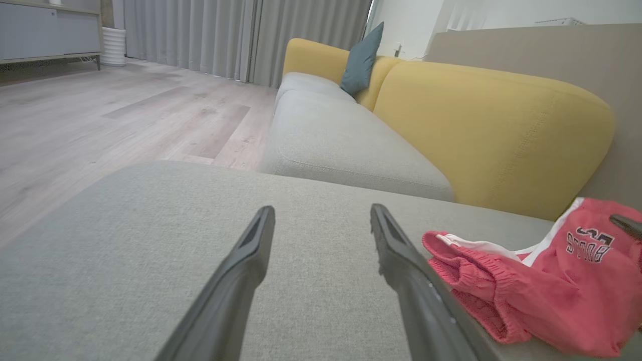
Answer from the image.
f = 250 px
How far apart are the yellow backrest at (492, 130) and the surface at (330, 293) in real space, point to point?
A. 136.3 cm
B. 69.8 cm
B. 69.8 cm
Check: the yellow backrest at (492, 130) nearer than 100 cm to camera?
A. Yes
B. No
A. Yes
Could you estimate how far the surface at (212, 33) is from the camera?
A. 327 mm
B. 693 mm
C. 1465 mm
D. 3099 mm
D. 3099 mm
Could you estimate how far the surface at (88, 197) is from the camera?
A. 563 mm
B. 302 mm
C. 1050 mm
B. 302 mm
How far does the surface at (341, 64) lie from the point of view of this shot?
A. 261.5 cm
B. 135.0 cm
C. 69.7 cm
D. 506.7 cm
A. 261.5 cm
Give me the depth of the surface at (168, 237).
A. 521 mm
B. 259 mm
B. 259 mm
